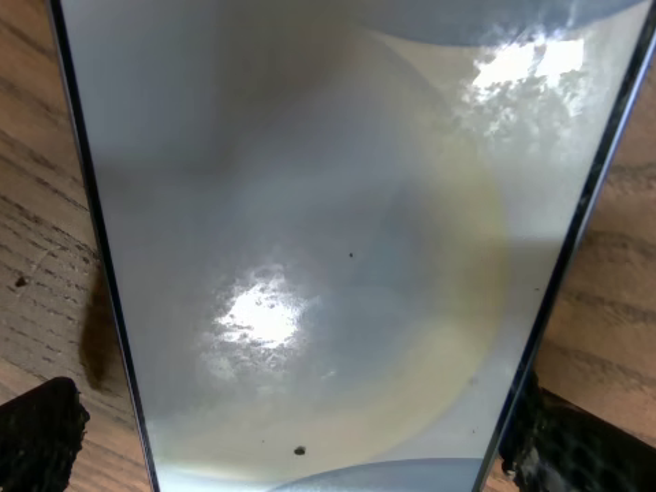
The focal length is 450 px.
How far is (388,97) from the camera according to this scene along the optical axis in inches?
2.61

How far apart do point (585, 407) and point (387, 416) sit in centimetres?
4.3

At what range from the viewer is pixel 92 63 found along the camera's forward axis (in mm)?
63

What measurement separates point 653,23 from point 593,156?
0.019 metres

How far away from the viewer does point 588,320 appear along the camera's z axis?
0.286ft

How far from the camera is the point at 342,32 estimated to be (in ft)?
0.202

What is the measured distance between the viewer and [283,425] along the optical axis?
9.6 centimetres

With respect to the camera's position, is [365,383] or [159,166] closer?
[159,166]

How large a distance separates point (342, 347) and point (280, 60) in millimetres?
53

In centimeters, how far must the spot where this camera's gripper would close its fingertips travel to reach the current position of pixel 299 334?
1.9

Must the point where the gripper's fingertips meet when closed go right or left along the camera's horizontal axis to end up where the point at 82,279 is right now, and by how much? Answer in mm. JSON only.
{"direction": "left", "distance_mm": 41}

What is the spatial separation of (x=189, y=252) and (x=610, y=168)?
7.1cm

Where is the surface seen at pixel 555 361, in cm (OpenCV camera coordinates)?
(4.6, 2.3, 9.2)

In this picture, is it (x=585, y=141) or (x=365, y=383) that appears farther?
(x=365, y=383)

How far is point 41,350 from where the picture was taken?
93 millimetres

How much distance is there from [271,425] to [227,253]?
0.042 metres

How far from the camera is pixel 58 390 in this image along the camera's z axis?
0.083 m

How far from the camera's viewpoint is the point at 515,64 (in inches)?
2.53

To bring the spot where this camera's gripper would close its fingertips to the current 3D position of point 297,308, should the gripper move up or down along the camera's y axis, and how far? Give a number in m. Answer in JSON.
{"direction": "up", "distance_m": 0.022}

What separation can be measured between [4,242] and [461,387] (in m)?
0.094

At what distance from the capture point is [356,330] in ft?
0.280

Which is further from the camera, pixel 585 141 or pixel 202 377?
pixel 202 377

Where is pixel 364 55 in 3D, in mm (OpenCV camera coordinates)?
(5, -27, 63)

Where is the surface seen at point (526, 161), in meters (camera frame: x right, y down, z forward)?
(0.031, -0.013, 0.071)

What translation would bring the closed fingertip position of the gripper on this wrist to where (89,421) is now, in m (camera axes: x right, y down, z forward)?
(-0.051, 0.009, 0.009)
